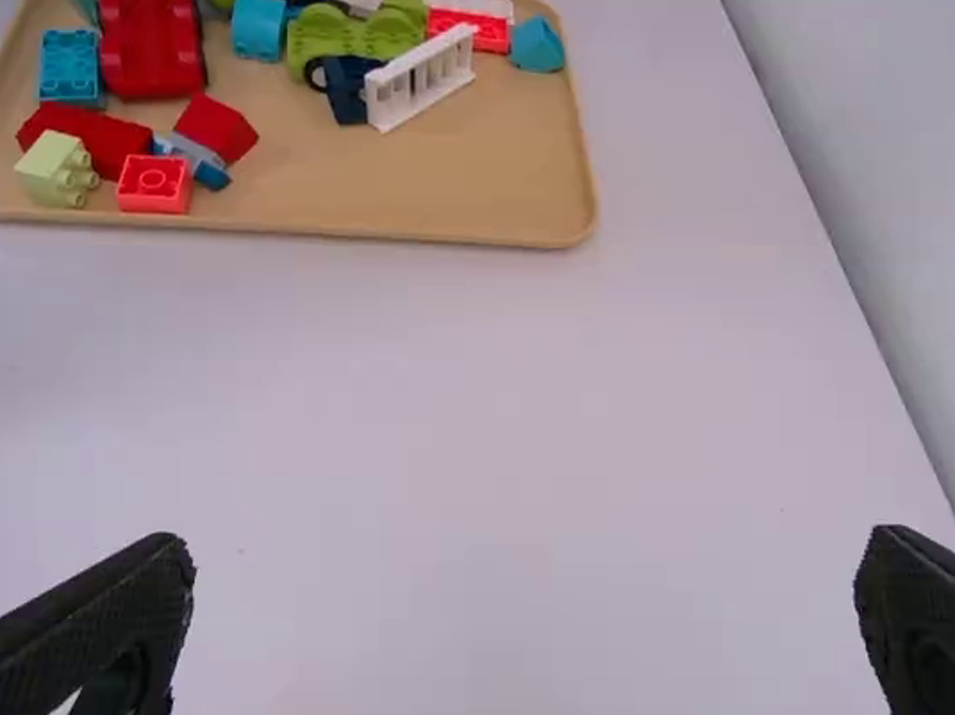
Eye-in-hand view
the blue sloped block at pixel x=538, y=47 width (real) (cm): 3.9
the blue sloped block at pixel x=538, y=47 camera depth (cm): 53.3
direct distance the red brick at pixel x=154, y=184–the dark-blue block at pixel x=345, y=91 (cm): 13.0
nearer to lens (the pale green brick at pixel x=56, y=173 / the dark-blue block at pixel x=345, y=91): pale green brick
